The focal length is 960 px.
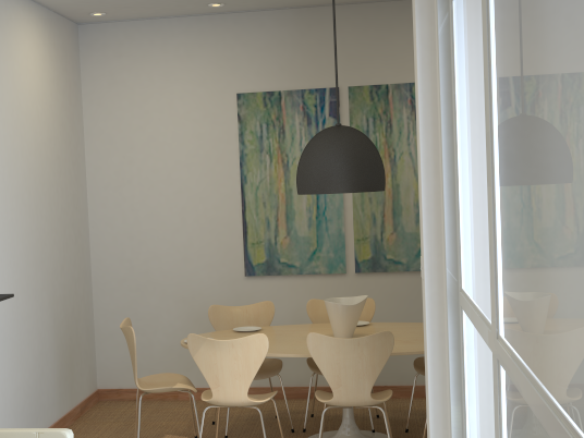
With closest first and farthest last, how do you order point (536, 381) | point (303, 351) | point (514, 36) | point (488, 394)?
point (536, 381), point (514, 36), point (488, 394), point (303, 351)

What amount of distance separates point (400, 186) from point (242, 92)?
149cm

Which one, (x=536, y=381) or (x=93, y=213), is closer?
(x=536, y=381)

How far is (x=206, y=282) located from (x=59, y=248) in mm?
1332

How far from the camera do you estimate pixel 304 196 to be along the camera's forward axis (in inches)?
310

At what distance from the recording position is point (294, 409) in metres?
7.63

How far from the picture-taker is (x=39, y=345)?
673cm

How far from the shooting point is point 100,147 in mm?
8022

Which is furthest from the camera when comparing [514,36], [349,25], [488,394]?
[349,25]

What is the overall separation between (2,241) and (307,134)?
9.09 ft

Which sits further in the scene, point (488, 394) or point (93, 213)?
point (93, 213)

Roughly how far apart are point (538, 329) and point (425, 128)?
237 centimetres

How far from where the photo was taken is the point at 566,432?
2073 millimetres

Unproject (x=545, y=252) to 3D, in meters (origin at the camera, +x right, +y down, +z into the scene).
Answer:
(0.59, 0.08, 2.32)

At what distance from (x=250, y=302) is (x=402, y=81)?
2.17 m

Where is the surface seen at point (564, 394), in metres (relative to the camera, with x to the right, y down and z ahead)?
(0.59, 0.38, 2.14)

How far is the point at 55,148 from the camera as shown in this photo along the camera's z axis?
7.25 m

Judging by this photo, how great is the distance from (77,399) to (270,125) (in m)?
2.69

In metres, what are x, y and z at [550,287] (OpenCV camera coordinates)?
(0.59, 0.16, 2.26)

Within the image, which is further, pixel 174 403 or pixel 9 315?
pixel 174 403

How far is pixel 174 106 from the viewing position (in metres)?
7.95

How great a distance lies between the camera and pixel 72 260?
7.56 metres

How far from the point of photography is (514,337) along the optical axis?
287 cm
